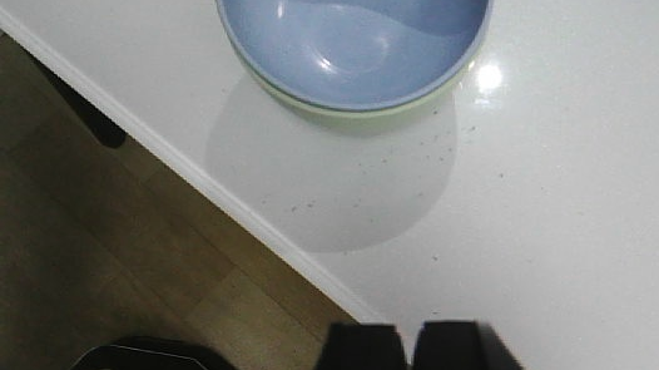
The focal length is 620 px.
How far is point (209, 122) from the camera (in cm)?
35.3
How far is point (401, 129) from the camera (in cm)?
35.3
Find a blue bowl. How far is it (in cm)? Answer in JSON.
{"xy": [355, 11], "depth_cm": 36.6}
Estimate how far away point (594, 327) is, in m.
0.32
